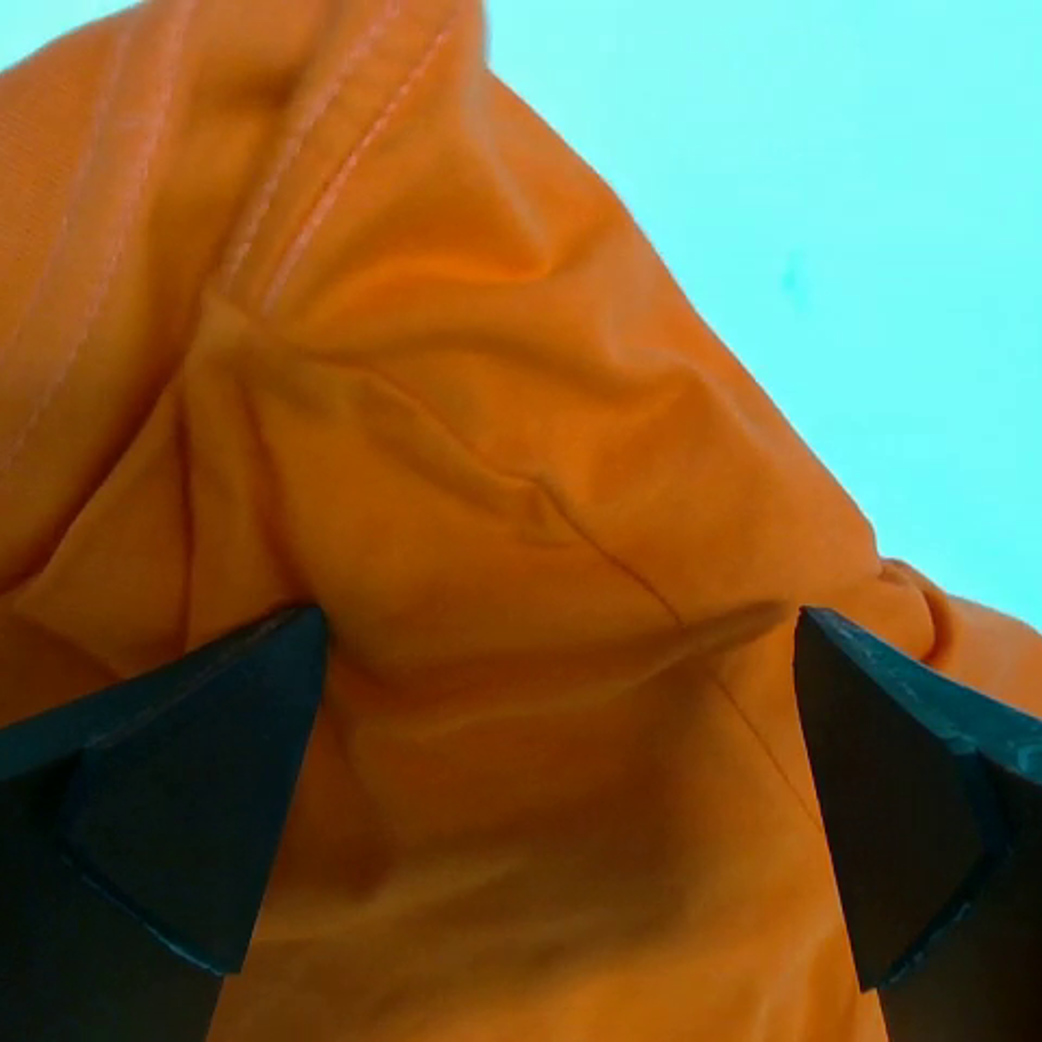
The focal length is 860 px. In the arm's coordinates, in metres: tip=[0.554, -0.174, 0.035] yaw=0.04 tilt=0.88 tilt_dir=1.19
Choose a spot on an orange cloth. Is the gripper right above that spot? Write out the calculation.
Orange cloth: at (278, 315)
Spot straight below the gripper: (552, 625)
Gap right in the image ~ -0.043 m
Gap up in the image ~ 0.051 m
Image right, in the arm's axes = (cos(yaw), sin(yaw)) = (cos(0.04), sin(0.04)) = (0.999, 0.040)
Image up, in the arm's axes = (-sin(yaw), cos(yaw)) = (-0.040, 0.999)
Move = gap right * image right + gap up * image up = -0.043 * (0.999, 0.040) + 0.051 * (-0.040, 0.999) = (-0.045, 0.049) m
Goal = tip + move = (0.554, -0.174) + (-0.045, 0.049) = (0.509, -0.125) m
Length of the move = sqrt((-0.045)**2 + 0.049**2) = 0.067 m
Lined up (within 0.02 m)? 0.067 >= 0.02, so no
